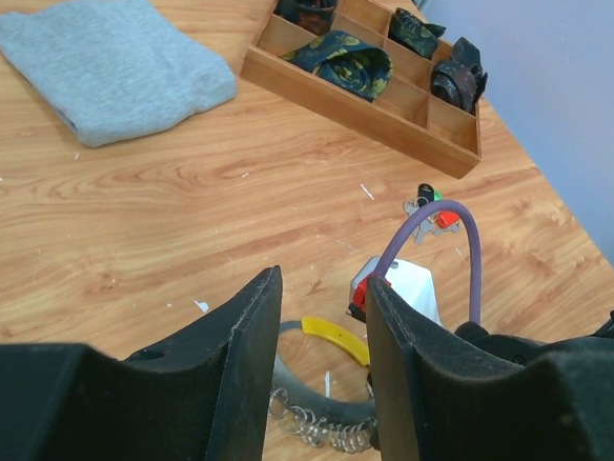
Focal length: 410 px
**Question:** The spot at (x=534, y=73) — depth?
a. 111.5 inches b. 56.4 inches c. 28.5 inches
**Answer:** c

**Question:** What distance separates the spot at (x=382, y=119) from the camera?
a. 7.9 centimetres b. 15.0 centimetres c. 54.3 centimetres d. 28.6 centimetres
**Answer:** c

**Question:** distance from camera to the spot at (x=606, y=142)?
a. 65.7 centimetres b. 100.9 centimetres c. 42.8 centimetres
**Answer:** a

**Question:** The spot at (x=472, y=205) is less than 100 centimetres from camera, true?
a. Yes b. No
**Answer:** a

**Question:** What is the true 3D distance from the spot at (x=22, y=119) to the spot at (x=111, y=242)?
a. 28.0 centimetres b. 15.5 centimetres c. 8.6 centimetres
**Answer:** b

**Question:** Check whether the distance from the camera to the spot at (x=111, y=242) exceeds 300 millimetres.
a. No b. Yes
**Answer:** b

